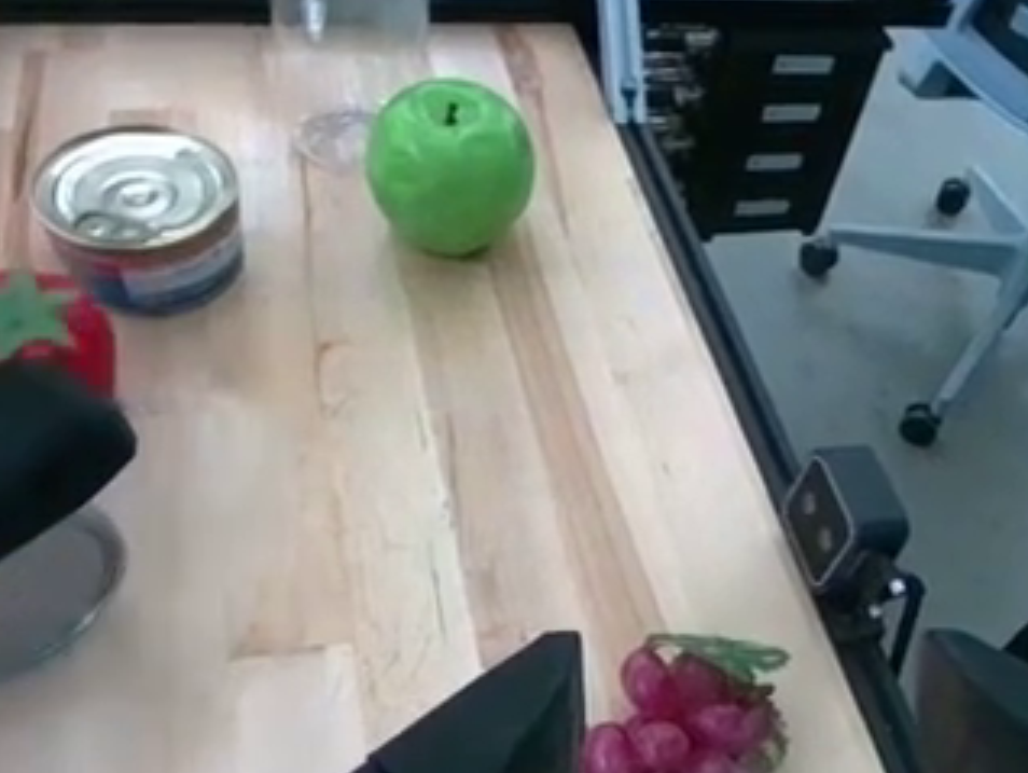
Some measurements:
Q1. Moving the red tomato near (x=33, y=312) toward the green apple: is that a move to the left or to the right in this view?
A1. right

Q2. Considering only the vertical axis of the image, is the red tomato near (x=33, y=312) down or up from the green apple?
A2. down

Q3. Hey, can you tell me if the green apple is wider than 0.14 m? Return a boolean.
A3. False

